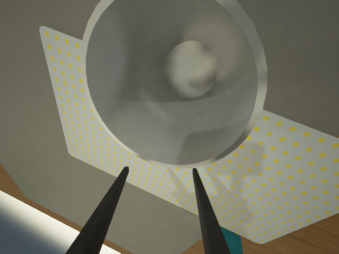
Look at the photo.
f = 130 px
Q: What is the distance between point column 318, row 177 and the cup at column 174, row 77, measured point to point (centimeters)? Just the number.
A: 21.6
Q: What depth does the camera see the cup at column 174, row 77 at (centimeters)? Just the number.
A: 15.1
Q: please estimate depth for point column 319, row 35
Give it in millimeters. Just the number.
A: 107
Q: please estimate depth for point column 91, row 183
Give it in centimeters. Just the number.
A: 36.4
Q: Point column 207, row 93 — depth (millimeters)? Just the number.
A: 143
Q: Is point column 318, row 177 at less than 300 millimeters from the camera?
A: Yep
